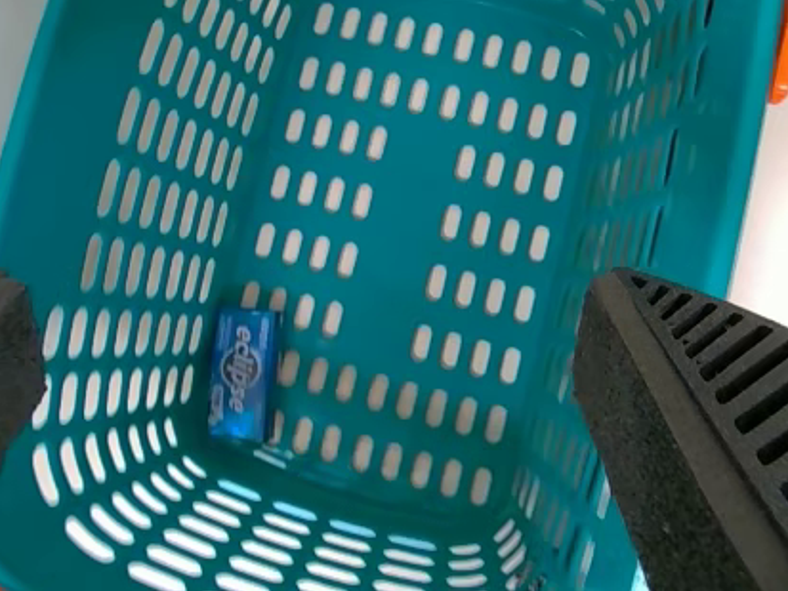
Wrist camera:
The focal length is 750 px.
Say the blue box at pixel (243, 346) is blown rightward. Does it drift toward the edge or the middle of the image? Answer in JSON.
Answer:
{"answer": "the middle"}
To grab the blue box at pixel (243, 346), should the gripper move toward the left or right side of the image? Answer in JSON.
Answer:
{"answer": "left"}
